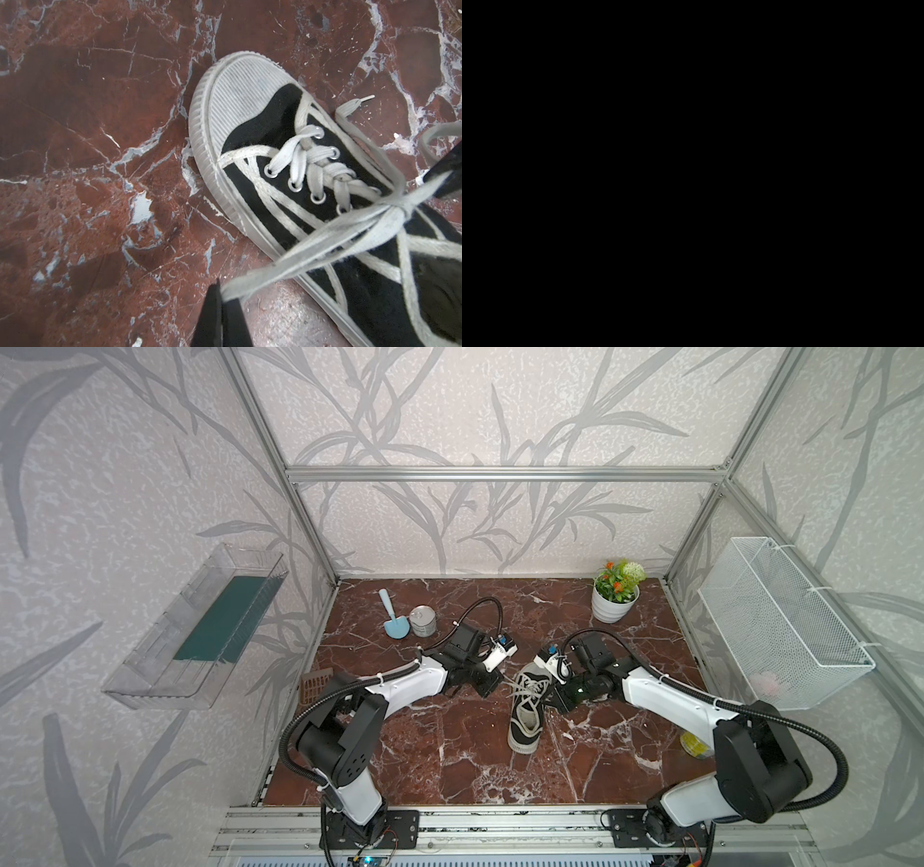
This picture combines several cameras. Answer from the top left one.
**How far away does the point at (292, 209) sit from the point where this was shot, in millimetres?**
I'd estimate 132 mm.

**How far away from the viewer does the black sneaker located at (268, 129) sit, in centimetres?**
15.1 cm.

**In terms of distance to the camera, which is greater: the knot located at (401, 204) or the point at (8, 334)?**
The point at (8, 334), by depth.

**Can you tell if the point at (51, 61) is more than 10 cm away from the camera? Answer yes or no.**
yes

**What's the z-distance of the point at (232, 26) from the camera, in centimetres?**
That's 20.6 cm.

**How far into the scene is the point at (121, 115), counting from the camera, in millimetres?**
That's 171 mm.

